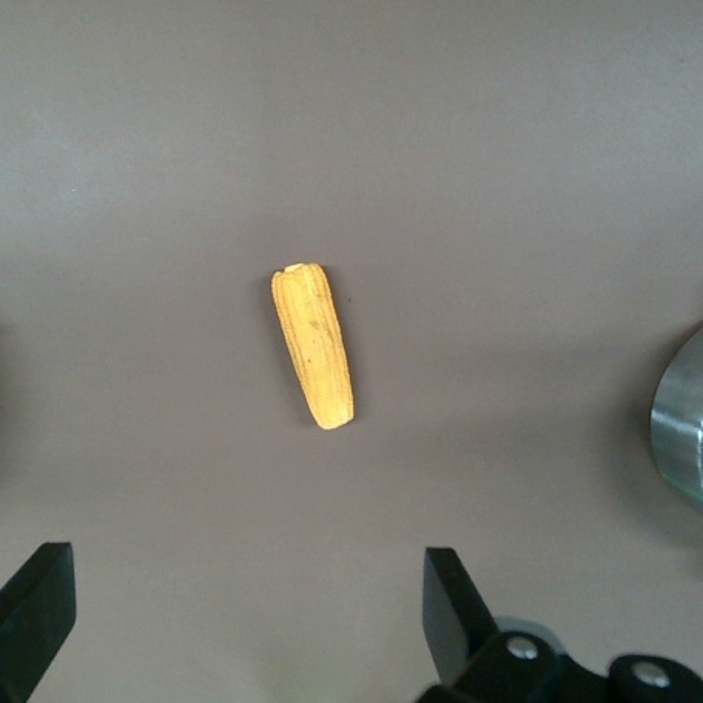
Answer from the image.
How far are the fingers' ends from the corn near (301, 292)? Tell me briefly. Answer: Estimated at 37.8cm.
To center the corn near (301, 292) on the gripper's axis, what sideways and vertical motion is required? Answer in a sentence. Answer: It's 2.1cm right and 6.3cm up in the gripper's frame.
